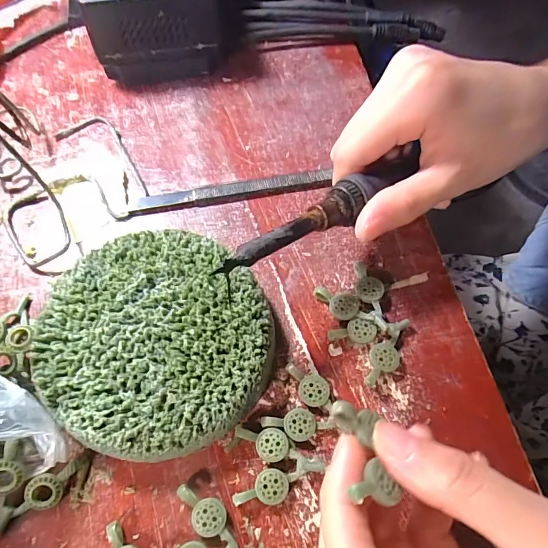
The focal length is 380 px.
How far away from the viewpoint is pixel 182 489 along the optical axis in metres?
0.148

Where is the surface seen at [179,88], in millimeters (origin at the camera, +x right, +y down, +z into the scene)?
(-63, -120, 269)

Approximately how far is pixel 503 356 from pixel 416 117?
0.258 metres

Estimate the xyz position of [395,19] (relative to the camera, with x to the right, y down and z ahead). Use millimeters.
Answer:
(83, -172, 289)

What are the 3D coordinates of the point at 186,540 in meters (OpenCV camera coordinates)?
(-0.036, 0.109, 0.144)

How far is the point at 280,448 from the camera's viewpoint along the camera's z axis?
0.157 m

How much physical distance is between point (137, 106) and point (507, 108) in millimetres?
208

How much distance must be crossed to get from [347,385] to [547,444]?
226 millimetres

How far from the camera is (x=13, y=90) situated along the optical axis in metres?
0.261

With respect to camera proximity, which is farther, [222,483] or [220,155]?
[220,155]

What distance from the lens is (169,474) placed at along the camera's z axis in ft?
0.511

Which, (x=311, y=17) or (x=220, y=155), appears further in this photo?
(x=311, y=17)

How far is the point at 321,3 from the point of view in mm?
296

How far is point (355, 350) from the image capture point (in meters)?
0.185

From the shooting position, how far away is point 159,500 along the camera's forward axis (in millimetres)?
151

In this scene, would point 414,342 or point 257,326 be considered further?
point 414,342

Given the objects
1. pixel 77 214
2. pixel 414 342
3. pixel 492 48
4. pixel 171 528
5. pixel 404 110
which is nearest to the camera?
pixel 171 528

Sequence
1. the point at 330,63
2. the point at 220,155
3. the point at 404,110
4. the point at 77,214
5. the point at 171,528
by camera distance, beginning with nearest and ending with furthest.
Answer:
the point at 171,528, the point at 404,110, the point at 77,214, the point at 220,155, the point at 330,63

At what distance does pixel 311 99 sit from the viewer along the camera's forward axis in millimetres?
268

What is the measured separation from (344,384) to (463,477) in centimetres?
7.7

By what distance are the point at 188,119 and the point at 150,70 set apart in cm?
4.3

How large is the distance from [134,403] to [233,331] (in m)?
0.050

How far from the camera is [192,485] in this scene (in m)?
0.153
